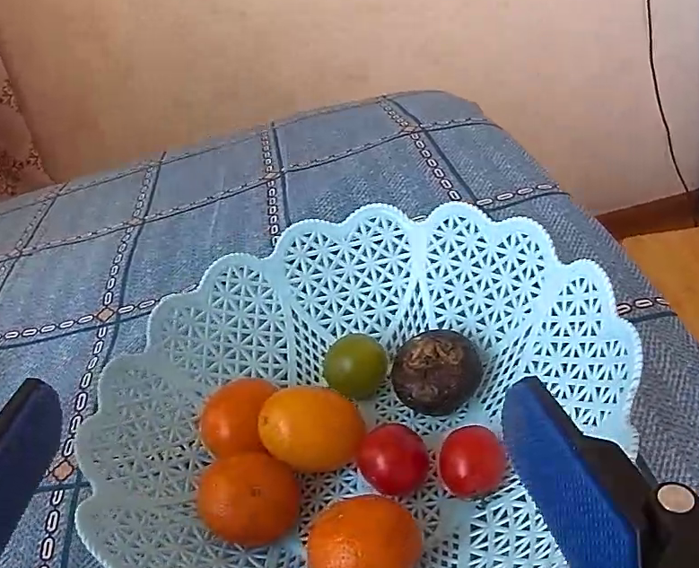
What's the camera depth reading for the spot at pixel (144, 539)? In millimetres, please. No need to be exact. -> Approximately 183 mm
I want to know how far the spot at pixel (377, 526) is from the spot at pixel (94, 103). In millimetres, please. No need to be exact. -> Approximately 1204 mm
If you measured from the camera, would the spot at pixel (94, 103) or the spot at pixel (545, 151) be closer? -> The spot at pixel (94, 103)
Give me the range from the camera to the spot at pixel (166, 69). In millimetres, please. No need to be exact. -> Approximately 1086 mm
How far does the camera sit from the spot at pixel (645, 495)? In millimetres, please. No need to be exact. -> Approximately 76 mm
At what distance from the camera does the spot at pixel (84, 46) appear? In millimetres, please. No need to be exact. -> Approximately 1024 mm
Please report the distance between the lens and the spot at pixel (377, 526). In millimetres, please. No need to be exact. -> Approximately 169 mm
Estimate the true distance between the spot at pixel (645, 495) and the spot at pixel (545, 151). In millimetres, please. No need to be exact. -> Approximately 1345 mm
